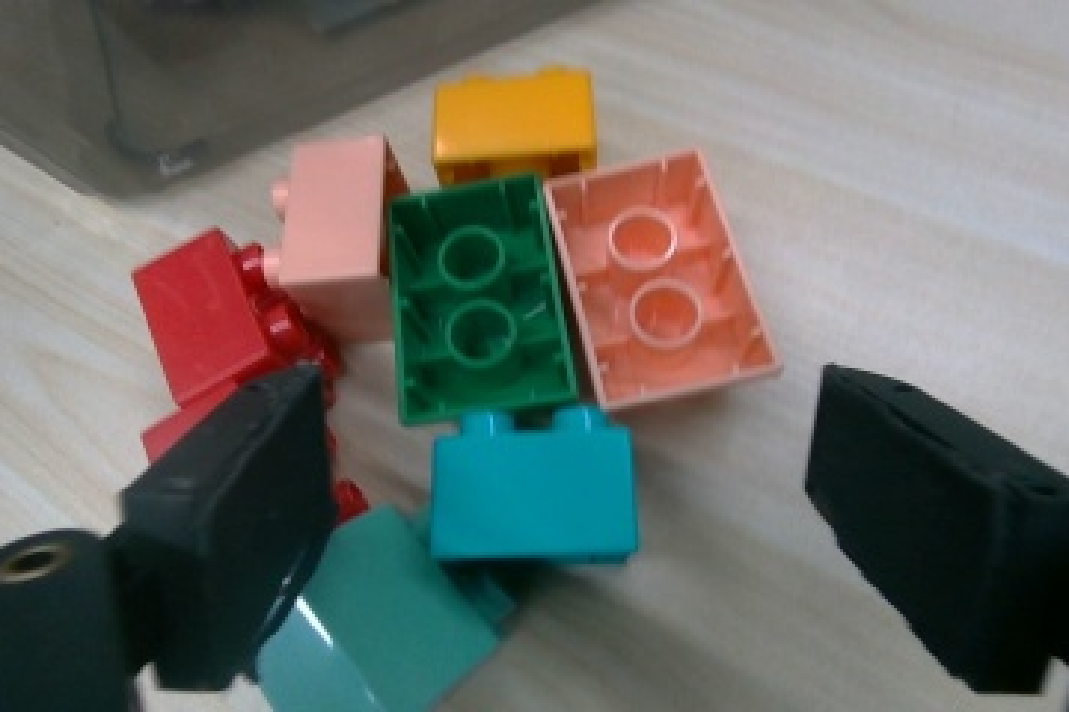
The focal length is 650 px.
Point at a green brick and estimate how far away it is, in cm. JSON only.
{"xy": [479, 298], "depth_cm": 12.5}
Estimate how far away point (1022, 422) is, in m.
0.124
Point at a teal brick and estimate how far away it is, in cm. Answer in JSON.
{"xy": [530, 490], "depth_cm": 9.9}
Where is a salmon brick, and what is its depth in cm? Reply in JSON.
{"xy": [657, 280], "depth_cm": 12.3}
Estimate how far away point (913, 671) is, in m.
0.112
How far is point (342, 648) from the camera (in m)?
0.094
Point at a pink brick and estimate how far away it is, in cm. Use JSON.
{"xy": [334, 223], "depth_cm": 12.3}
